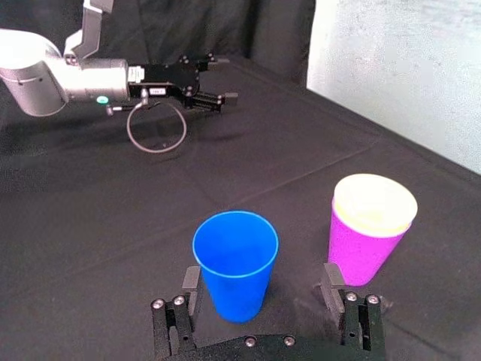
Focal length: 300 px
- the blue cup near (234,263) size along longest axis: 9.1 cm.
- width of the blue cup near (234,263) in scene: 5.8 cm.
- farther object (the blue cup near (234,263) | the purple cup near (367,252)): The blue cup.
